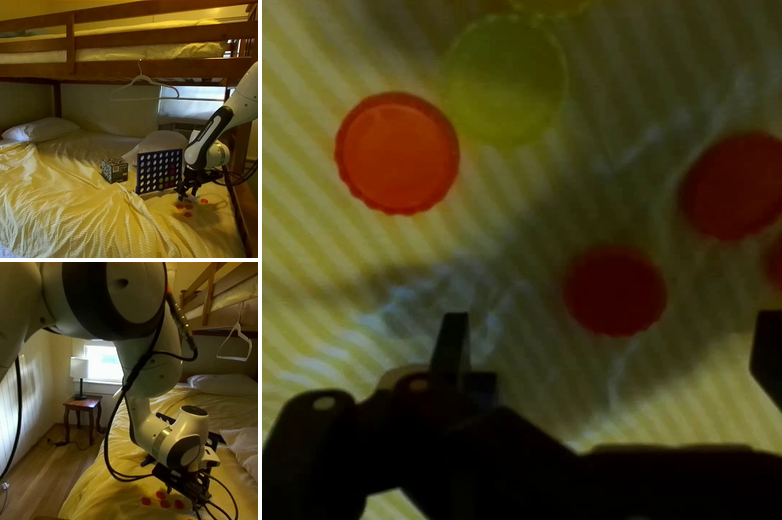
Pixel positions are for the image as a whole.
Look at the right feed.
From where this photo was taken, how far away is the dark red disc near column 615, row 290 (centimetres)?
~16.5 centimetres
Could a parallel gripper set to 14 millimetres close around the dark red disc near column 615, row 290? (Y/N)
N
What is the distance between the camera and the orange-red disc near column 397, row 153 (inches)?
~5.5 inches
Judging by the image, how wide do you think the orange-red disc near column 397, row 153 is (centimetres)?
~3.2 centimetres
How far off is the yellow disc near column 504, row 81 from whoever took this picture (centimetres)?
~13.2 centimetres
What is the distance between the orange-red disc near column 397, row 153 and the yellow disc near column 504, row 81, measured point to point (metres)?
~0.034 metres
